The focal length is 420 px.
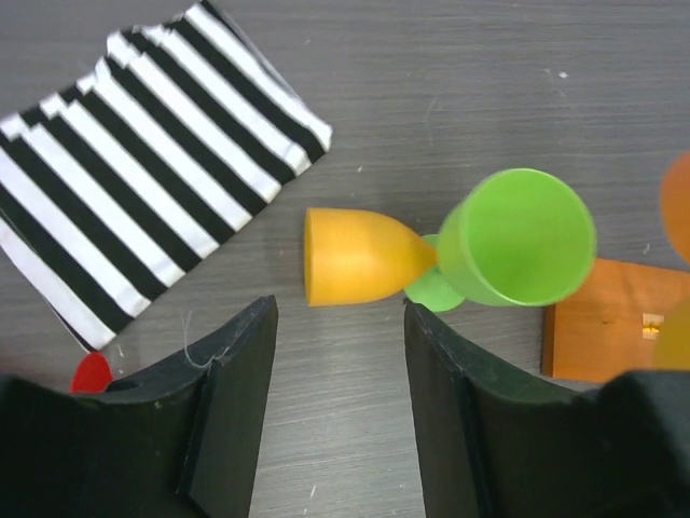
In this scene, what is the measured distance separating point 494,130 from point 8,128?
462 mm

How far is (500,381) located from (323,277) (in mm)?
242

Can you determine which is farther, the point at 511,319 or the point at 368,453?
the point at 511,319

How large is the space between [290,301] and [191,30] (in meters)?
0.274

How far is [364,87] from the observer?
1.411 ft

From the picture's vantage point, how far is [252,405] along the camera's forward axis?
111mm

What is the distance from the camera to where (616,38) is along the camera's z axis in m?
0.484

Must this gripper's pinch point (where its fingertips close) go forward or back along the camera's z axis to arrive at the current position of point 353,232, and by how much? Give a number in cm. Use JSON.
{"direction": "forward", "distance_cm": 17.3}

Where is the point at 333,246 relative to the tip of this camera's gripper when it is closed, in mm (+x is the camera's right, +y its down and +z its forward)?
(-6, -28, 166)

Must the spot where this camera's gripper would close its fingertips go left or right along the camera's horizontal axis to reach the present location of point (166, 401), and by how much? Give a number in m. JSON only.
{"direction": "left", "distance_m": 0.023}

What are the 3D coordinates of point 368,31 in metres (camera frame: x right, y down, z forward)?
(0.024, -0.241, 0.441)

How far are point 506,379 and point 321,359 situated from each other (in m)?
0.312

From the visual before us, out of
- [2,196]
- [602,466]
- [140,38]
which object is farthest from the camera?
[140,38]

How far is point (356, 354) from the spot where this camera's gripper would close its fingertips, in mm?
245

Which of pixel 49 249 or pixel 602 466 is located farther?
pixel 49 249

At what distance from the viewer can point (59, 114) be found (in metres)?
0.376

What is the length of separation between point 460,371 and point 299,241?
0.320 m

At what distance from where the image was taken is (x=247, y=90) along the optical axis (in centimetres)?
39.9

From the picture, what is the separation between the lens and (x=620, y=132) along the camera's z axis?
463mm

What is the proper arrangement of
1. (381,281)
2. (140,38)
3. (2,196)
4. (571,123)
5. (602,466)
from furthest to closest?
1. (571,123)
2. (140,38)
3. (2,196)
4. (381,281)
5. (602,466)

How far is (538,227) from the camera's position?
0.919 ft

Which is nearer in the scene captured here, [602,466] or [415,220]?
[602,466]

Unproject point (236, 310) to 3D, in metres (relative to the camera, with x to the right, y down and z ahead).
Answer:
(-0.097, 0.044, 0.377)

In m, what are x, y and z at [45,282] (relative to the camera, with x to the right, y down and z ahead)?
(-0.251, 0.018, 0.350)

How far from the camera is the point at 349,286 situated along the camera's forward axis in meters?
0.323

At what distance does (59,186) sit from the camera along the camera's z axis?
0.365 meters

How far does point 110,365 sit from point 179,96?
24.9 cm
